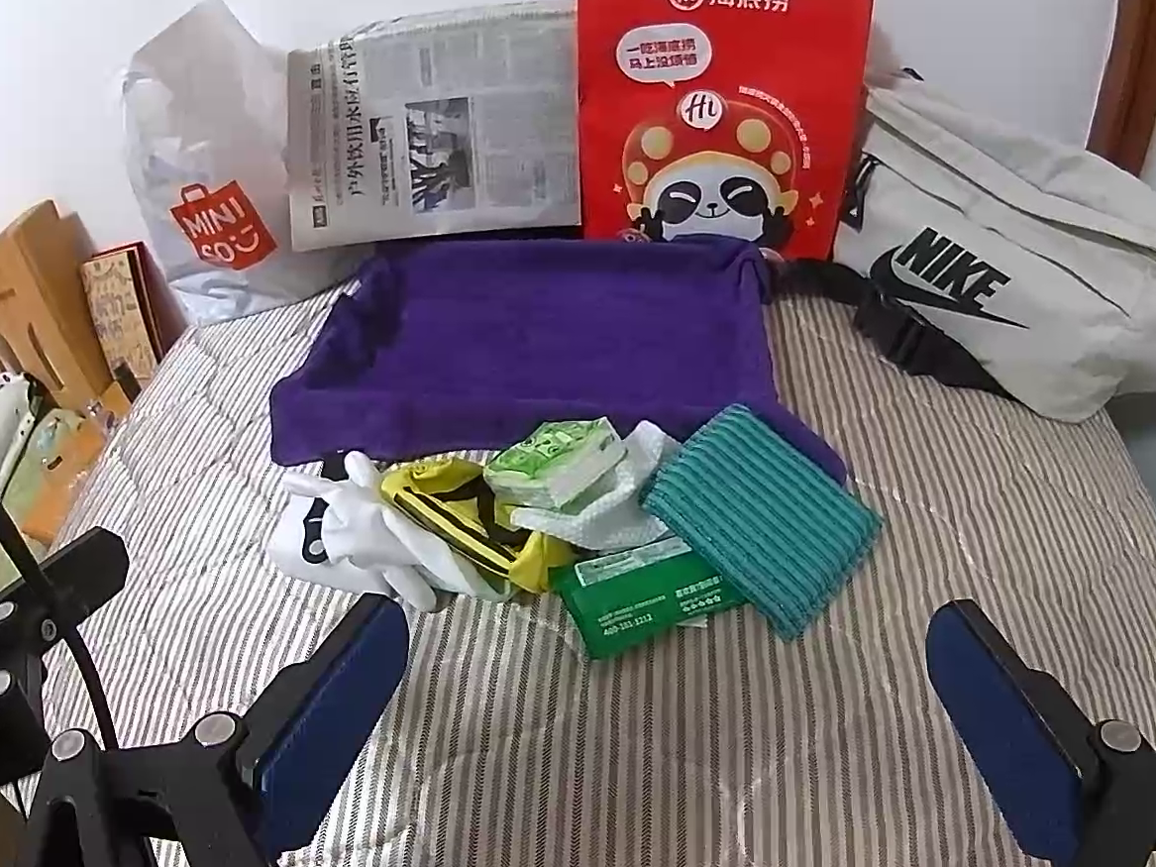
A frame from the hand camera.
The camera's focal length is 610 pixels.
(1) Sanity check: how long is the teal striped cloth @ [741, 495] really (millimeters)?
Solution: 120 mm.
(2) Say the depth of the teal striped cloth @ [741, 495]. [millimeters]
Solution: Roughly 333 mm from the viewpoint.
(3) Find the depth of the light green tissue pack @ [548, 469]. [millimeters]
Solution: 299 mm.
